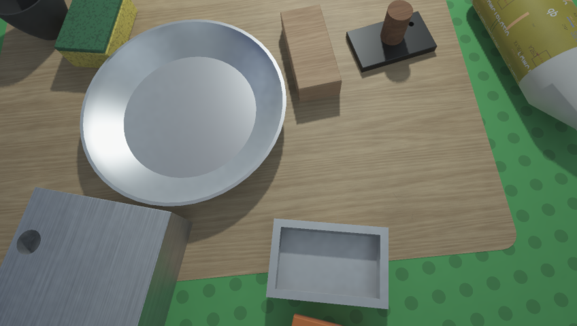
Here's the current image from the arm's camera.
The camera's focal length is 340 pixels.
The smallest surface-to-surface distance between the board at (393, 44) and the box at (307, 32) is 1.0 in.
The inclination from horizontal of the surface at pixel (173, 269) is 90°.
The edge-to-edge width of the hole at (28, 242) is 0.8 in.
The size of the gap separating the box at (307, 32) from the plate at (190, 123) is 0.5 in.
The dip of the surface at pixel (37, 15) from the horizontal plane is 85°.
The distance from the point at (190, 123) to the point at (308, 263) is 7.5 in.
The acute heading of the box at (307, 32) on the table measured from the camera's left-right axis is 79°.
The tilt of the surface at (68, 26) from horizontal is 0°.
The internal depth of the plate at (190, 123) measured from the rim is 0.9 in.
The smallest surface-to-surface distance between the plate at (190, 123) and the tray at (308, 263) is 1.8 in.
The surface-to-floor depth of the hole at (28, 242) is 0.6 in.
